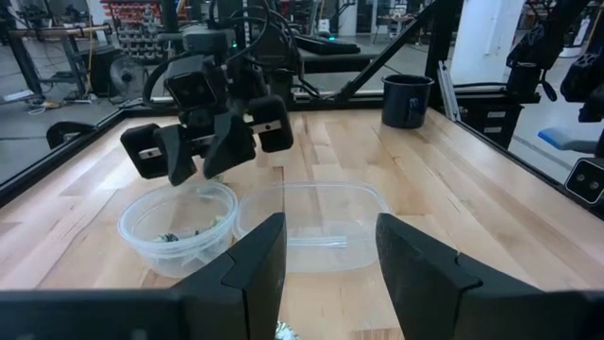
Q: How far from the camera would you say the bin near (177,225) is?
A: 15.6 inches
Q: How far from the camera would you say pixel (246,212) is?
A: 16.3 inches
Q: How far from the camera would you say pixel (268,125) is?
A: 13.7 inches
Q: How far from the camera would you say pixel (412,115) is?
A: 26.3 inches
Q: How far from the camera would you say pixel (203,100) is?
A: 12.9 inches
